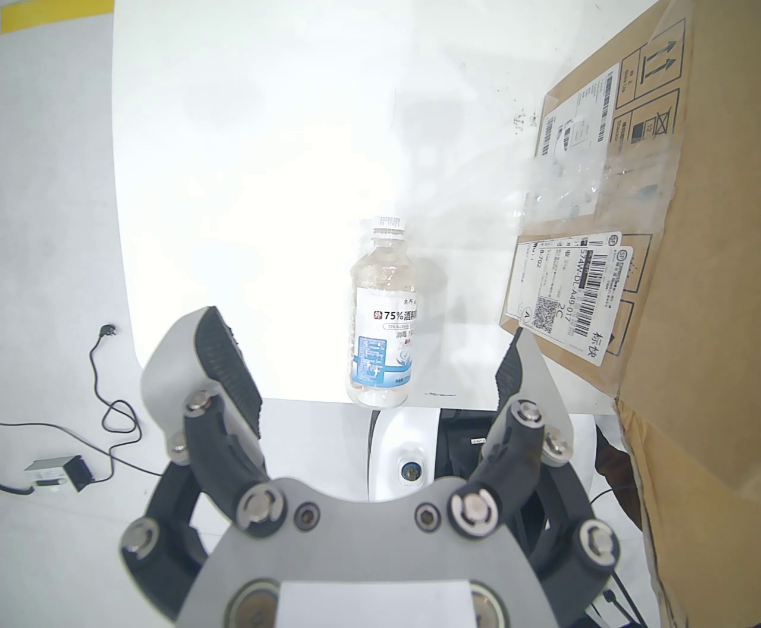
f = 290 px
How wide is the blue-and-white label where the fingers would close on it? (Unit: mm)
50 mm
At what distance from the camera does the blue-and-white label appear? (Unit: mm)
247 mm
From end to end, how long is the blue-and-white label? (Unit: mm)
88 mm
